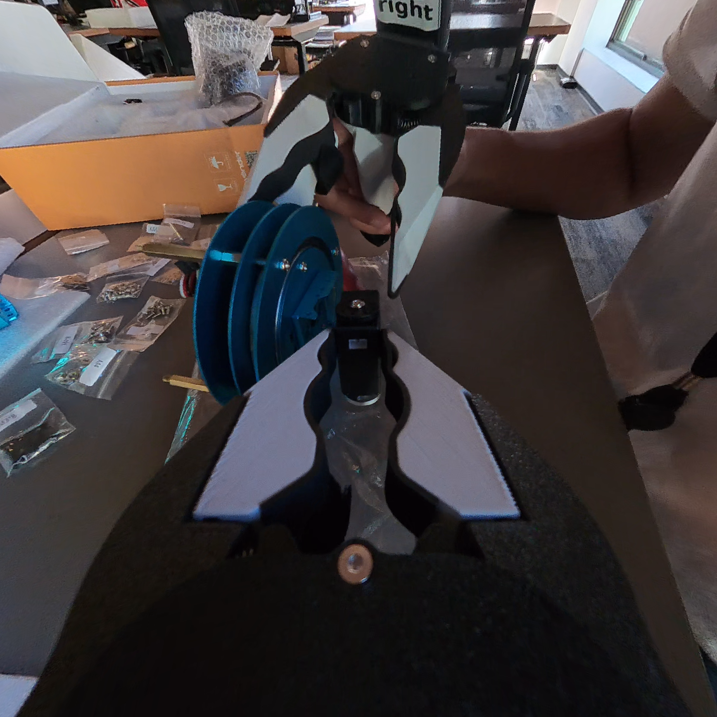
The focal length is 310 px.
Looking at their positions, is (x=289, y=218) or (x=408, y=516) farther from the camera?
(x=289, y=218)

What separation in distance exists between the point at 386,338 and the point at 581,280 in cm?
173.0

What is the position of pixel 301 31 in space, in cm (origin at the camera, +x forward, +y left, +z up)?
(192.6, 34.3, 199.0)

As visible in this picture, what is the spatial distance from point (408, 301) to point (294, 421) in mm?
217

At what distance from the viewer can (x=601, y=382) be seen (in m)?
0.221

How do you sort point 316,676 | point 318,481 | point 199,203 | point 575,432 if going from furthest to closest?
point 199,203 > point 575,432 > point 318,481 > point 316,676

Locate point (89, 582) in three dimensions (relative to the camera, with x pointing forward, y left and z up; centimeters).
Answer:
(5.2, 4.5, -3.8)

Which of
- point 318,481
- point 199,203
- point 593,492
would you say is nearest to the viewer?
point 318,481

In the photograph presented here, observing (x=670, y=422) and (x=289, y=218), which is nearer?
(x=289, y=218)

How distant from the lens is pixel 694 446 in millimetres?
178

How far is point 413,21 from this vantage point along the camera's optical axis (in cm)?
18.2

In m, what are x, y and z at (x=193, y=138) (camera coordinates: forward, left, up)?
(0.331, 0.172, 0.230)

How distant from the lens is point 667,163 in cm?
29.2

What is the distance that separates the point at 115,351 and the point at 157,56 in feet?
13.600

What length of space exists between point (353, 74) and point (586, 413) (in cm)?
25.8

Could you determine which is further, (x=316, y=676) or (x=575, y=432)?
(x=575, y=432)

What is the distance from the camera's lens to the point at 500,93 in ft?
5.645

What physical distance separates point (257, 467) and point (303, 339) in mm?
90

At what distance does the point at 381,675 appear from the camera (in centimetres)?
4.0

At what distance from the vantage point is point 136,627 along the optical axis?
0.145 ft

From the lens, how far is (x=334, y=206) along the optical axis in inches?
9.79

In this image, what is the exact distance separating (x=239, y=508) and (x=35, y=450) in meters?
0.225

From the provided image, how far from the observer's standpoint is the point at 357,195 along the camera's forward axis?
0.243 metres
